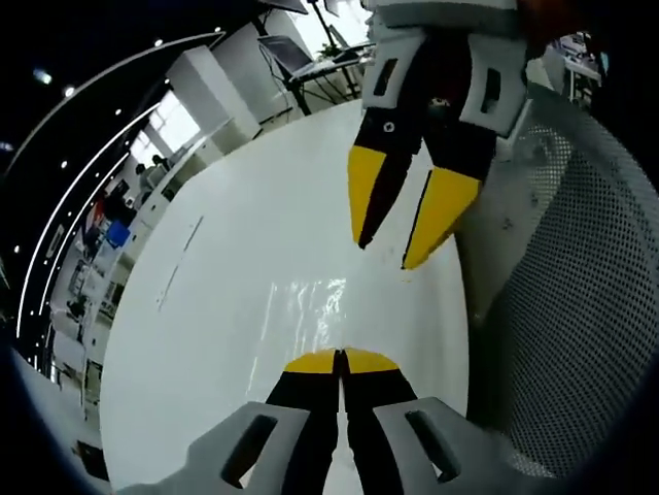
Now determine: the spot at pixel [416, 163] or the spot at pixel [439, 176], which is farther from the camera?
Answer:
spot at pixel [416, 163]
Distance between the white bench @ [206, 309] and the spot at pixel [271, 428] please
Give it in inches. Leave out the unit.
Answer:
12.8
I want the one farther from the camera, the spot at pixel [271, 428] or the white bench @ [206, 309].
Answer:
white bench @ [206, 309]
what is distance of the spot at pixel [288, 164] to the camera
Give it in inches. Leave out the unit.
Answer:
18.7
